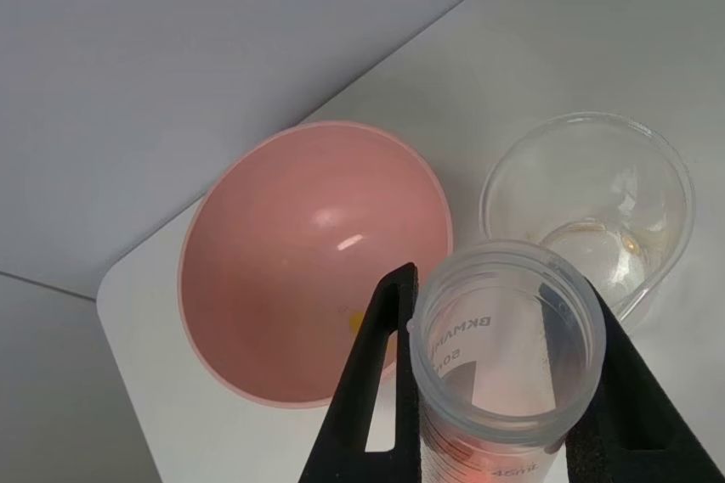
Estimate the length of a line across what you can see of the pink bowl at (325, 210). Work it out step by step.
Real size ~ 15.0 cm
Edges: (208, 368), (397, 139)
Size in the image = sqrt((397 - 208)**2 + (368 - 139)**2) = 297 px
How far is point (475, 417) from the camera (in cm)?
8.7
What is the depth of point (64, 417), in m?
0.53
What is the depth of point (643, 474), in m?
0.07
